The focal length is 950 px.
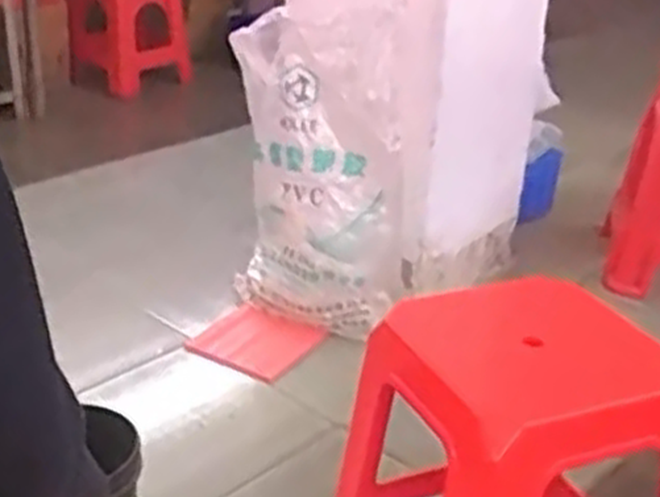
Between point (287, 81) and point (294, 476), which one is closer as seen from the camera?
point (294, 476)

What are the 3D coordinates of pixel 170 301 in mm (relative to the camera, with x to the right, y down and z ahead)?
(-339, 112, 2008)

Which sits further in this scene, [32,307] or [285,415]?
[285,415]

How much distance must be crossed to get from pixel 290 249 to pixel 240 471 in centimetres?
47.3

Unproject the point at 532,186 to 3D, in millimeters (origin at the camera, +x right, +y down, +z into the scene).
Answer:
(535, -163, 2564)

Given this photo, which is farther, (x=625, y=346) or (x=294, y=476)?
(x=294, y=476)

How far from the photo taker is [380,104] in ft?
5.706

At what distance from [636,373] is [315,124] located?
0.913 metres

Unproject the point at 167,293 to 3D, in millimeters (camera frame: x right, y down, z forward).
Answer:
(-349, 96, 2033)

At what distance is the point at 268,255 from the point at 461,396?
1.075 meters

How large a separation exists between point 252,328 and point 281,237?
0.197 meters

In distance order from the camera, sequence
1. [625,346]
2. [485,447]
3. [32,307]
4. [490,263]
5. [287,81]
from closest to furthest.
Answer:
[32,307], [485,447], [625,346], [287,81], [490,263]

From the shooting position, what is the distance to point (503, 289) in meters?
1.087

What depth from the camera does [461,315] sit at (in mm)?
1035

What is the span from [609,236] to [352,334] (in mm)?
925

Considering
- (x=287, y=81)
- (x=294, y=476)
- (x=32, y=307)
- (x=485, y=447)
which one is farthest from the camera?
(x=287, y=81)

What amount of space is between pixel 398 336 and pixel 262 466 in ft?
2.082

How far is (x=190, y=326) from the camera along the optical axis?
1.911m

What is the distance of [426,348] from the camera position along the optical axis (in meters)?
1.014

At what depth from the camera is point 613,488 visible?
1.515m

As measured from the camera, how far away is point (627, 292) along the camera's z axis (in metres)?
2.260

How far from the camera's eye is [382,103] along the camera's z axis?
5.695ft

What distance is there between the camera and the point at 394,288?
6.232 feet
